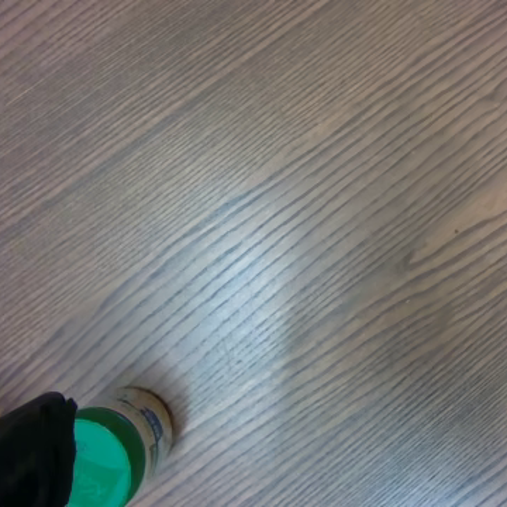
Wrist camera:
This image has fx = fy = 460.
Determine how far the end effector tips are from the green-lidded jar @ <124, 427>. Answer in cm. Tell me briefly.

About 22.4 cm straight-line.

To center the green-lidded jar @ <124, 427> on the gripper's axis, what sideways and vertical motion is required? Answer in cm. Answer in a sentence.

Move the gripper 11.6 cm to the left and 13.9 cm down.

